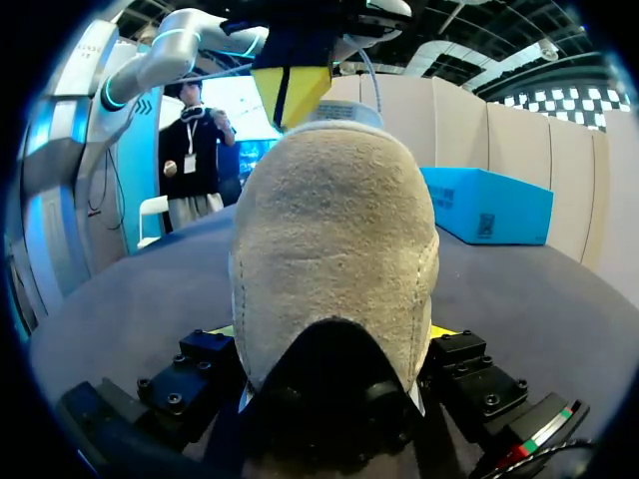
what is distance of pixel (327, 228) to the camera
Depth: 6.1 centimetres.
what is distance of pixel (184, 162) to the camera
Depth: 98.8 centimetres.
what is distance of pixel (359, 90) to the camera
Depth: 156.2 centimetres.
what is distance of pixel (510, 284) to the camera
Depth: 19.3 centimetres.
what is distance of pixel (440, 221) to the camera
Depth: 44.1 centimetres.
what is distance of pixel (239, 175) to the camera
Depth: 201.1 centimetres.
